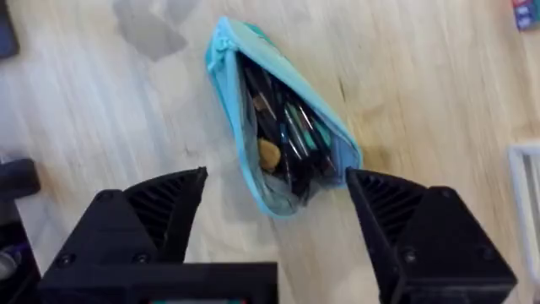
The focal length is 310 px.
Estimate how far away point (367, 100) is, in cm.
39.0
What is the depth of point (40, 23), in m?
0.395
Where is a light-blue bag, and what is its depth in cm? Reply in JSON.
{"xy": [239, 37], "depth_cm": 29.8}
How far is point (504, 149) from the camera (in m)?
0.390
